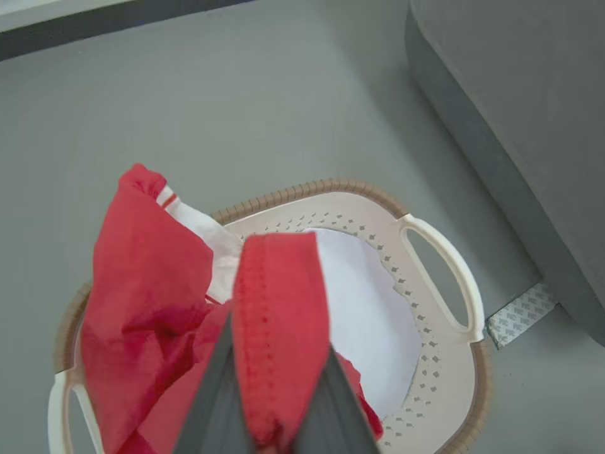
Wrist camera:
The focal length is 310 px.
> distance from camera to pixel <476, 183>, in inches?
19.8
> distance from camera to pixel <525, 86>, in inches?
13.6
> distance from camera to pixel <128, 372>, in inches?
7.2
> distance from camera to pixel <416, 100>, in inches?
21.0
